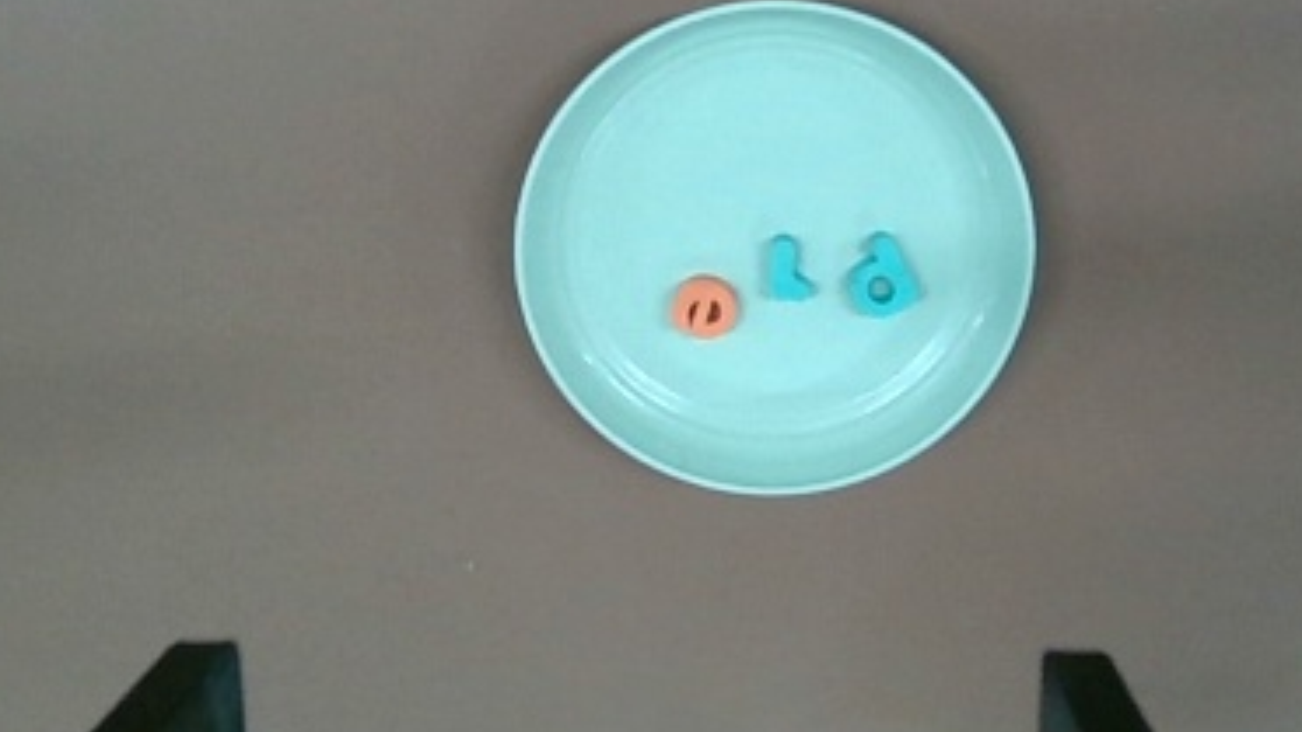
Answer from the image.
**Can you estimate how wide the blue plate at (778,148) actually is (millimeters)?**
approximately 199 mm

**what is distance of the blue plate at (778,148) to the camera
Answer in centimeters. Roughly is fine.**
approximately 53 cm

